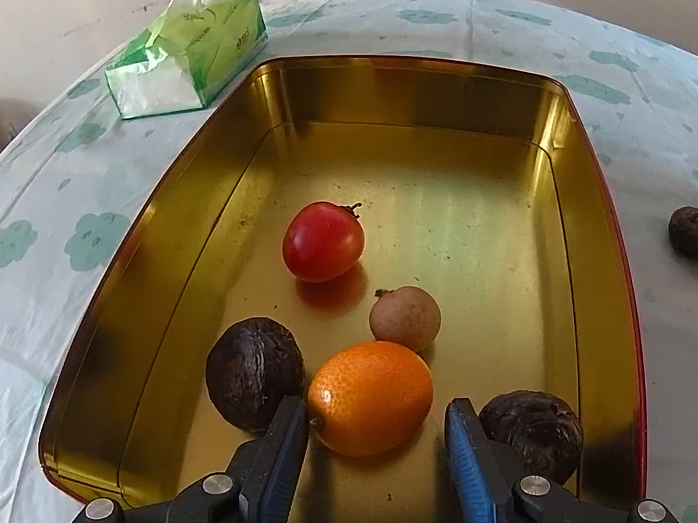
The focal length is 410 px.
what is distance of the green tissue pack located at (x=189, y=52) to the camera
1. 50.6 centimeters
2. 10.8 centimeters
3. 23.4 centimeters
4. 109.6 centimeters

3

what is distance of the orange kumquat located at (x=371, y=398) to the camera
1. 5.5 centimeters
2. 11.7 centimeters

2

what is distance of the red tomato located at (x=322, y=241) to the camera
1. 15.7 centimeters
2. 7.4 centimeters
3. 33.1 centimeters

1

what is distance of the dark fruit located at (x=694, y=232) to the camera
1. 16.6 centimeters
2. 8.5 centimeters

1

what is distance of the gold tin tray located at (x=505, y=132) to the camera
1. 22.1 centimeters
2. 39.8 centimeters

1

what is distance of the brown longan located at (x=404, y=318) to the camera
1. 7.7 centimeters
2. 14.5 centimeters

2

